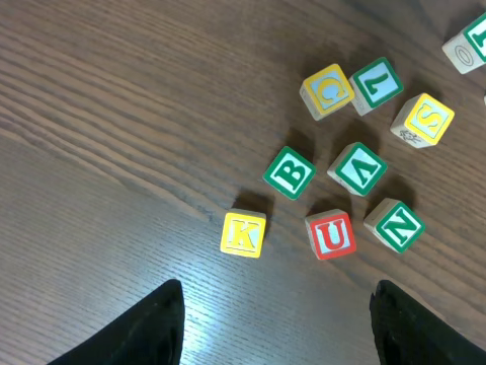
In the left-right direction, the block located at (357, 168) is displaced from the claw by 6 centimeters to the right.
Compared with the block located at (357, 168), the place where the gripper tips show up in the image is lower.
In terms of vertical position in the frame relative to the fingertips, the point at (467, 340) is further down.
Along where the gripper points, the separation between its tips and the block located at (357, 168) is 15 centimeters.
